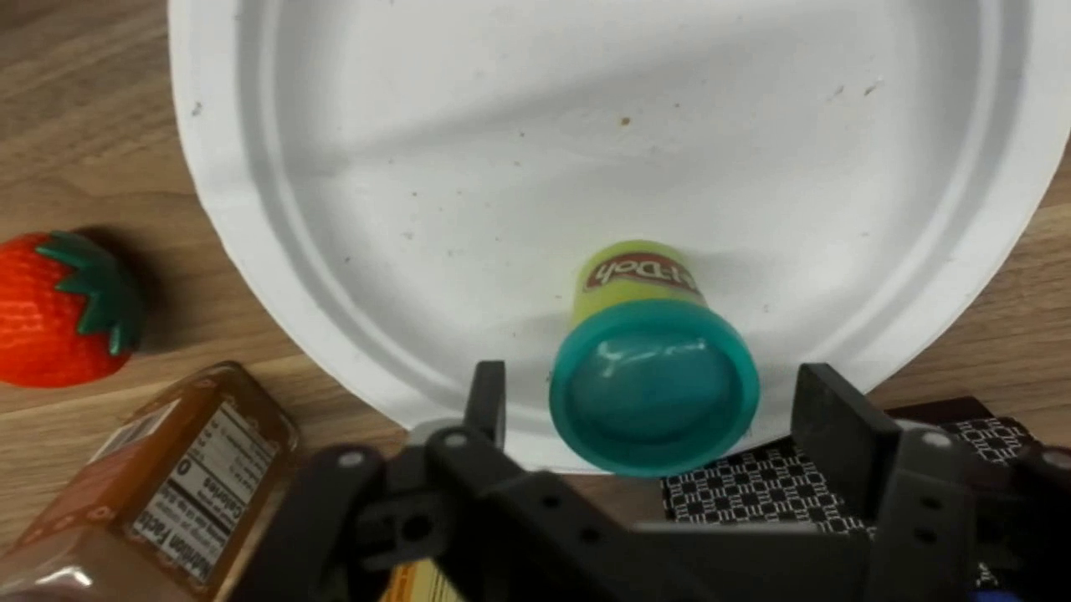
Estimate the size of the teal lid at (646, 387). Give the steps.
Real size ≈ 4.9 cm
Edge pixels: (550, 387), (758, 387)
Apparent size = 758 − 550 = 208 px
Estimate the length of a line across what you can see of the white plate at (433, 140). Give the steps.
Real size ≈ 21.4 cm
Edge pixels: (220, 235), (1017, 235)
Apparent size = 1017 − 220 = 797 px
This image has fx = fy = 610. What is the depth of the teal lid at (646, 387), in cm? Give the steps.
Depth = focal length × real size ÷ apparent size = 610 × 4.9 ÷ 208 = 14.4 cm
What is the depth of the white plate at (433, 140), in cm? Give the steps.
Depth = focal length × real size ÷ apparent size = 610 × 21.4 ÷ 797 = 16.4 cm
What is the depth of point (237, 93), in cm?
14.9
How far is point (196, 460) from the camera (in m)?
0.183
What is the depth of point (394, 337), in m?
0.195
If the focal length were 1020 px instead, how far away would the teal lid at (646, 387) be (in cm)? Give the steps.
Depth = focal length × real size ÷ apparent size = 1020 × 4.9 ÷ 208 = 24.0 cm
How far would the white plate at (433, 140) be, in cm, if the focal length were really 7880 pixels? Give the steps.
Depth = focal length × real size ÷ apparent size = 7880 × 21.4 ÷ 797 = 211.6 cm
